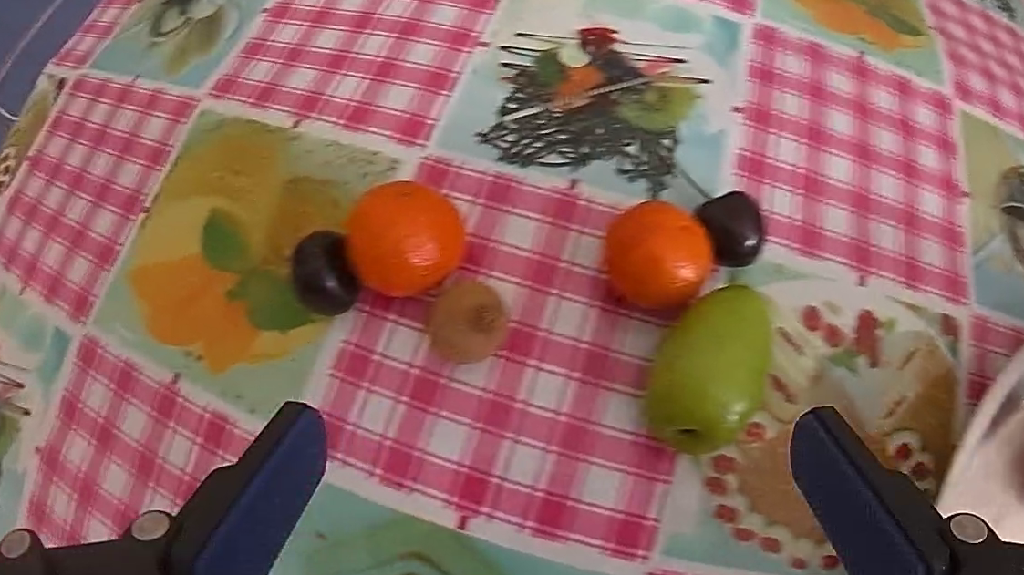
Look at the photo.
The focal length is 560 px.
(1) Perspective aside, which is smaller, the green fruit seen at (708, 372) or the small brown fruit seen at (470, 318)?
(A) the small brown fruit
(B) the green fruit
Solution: (A) the small brown fruit
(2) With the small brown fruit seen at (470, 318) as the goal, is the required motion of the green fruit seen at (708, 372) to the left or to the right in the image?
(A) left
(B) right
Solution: (A) left
